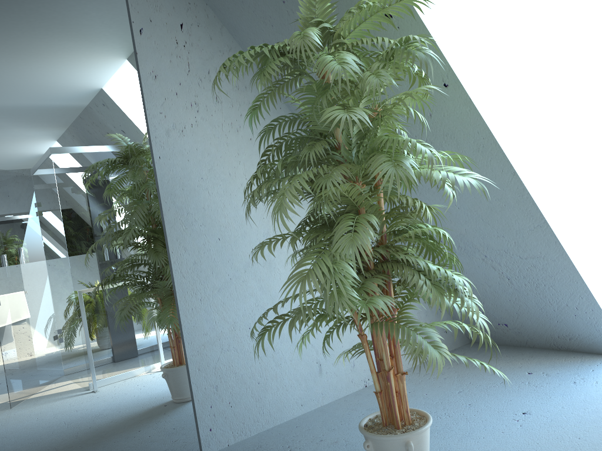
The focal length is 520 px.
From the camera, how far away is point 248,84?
304 centimetres

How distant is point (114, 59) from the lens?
2609 millimetres

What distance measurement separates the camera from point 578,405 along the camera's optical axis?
251 cm

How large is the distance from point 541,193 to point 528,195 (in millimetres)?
97

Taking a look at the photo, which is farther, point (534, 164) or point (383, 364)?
point (534, 164)

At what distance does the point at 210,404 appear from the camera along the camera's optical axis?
2693 mm

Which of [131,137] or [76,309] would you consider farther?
[131,137]

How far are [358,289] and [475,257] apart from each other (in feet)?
5.45

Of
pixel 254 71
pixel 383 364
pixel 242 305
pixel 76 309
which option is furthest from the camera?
pixel 254 71

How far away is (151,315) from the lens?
258 cm

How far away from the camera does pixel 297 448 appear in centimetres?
255

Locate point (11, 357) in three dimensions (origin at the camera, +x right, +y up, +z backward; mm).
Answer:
(-1229, -563, -2214)

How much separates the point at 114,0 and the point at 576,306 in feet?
9.92

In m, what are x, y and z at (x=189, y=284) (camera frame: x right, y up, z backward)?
(-0.58, -0.31, -2.69)

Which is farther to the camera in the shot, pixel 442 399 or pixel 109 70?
pixel 442 399

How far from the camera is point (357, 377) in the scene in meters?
3.28

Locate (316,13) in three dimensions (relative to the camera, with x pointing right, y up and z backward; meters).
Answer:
(0.06, 0.79, -1.95)

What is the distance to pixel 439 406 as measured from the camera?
2.79 m

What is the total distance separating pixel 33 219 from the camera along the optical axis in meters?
2.32

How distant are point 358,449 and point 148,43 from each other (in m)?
2.27

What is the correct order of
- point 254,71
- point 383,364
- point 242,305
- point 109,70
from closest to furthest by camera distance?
point 383,364
point 109,70
point 242,305
point 254,71

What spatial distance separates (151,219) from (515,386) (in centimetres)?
217

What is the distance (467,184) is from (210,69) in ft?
5.86
